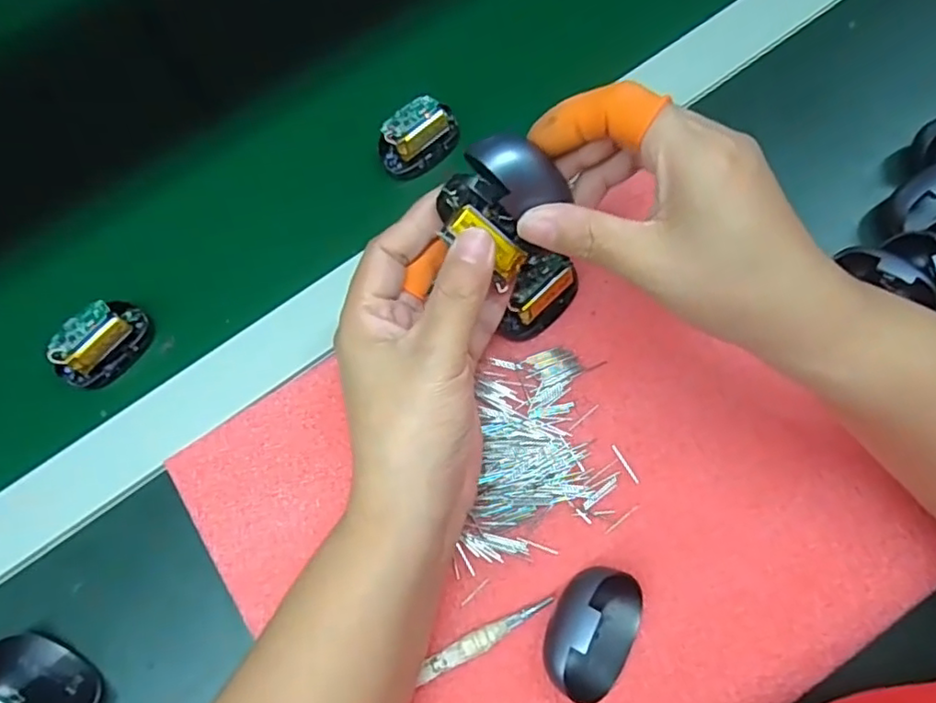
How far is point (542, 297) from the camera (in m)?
0.32
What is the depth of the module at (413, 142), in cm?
38.0
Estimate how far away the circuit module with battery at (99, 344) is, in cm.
34.9
